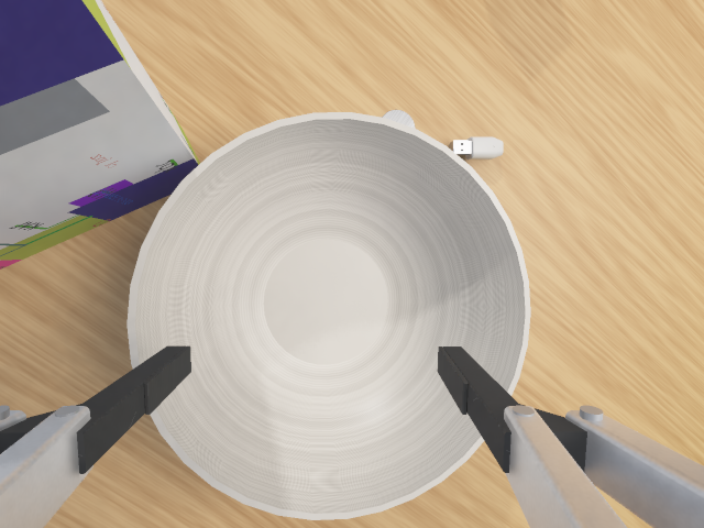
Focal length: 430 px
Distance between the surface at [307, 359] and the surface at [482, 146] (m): 0.17
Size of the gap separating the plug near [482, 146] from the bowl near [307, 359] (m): 0.04
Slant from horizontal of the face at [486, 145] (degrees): 2
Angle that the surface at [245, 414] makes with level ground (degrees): 48
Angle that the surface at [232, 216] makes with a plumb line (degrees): 43
